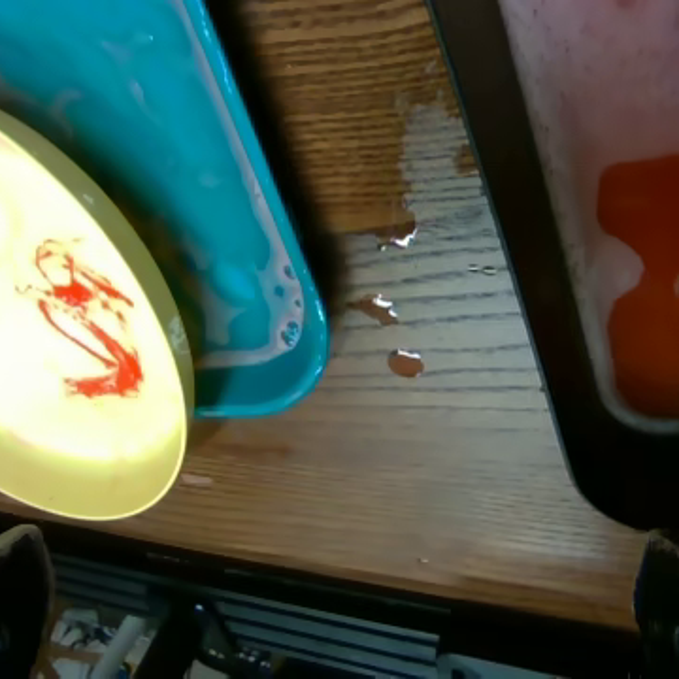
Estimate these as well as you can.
Prompt: I want a half-size crop that includes the part of the light blue plate near (104,68). Which half do I discard, right or left?
Response: right

Prompt: Suppose two copies of the light blue plate near (104,68) slid sideways at the same speed in opposite directions. Which way, left or right, is the one that exits the photo first going?
Response: left

